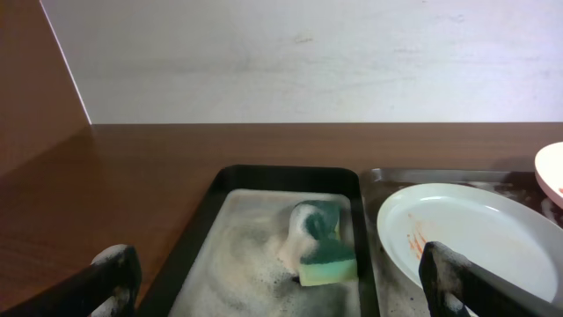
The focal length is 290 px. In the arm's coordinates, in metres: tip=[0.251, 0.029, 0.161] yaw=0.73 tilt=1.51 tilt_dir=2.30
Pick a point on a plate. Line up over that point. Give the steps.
Plate: at (491, 229)
Spot straight below the gripper: below the image
Error right in the image ≈ 0.231 m
Error up in the image ≈ 0.173 m
Image right, in the arm's axes = (cos(yaw), sin(yaw)) = (cos(0.73), sin(0.73)) = (0.745, 0.667)
Image up, in the arm's axes = (-sin(yaw), cos(yaw)) = (-0.667, 0.745)
Move = error right × image right + error up × image up = 0.231 × (0.745, 0.667) + 0.173 × (-0.667, 0.745) = (0.057, 0.283) m
Goal = tip + move = (0.251, 0.029) + (0.057, 0.283) = (0.308, 0.312) m
Length of the move = √(0.057² + 0.283²) = 0.289 m
Lined up before the move (within 0.02 m)? 0.289 ≥ 0.02, so no
